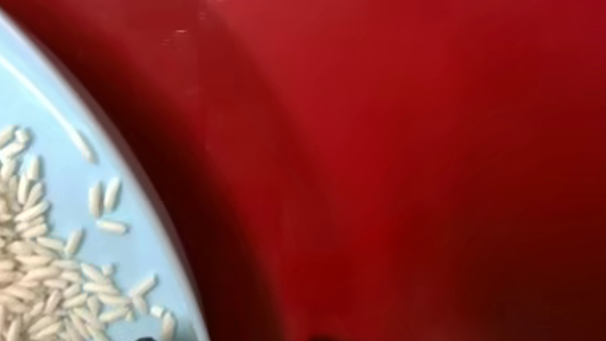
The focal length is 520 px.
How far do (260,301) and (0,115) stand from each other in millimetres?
59

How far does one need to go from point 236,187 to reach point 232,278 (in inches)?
0.71

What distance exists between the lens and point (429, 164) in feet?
0.289

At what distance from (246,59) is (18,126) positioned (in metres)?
0.043

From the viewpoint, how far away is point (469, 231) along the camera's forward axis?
0.297 feet

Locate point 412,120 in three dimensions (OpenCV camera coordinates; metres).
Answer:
(0.017, -0.008, 0.087)

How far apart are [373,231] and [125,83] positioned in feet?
0.167

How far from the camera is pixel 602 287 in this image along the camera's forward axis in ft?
0.299

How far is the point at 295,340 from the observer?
0.325 feet

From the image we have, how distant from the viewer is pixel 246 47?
3.37 inches

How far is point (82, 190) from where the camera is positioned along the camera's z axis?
90 millimetres

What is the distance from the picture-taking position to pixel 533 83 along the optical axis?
0.274ft

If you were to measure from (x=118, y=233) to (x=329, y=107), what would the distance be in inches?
1.72

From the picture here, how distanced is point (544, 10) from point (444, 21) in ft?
0.046

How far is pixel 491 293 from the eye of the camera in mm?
93

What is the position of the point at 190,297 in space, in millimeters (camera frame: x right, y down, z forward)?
(-20, 22, 88)

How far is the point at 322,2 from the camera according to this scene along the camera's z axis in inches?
3.27

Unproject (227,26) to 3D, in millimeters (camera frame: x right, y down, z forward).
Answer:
(-13, -24, 85)
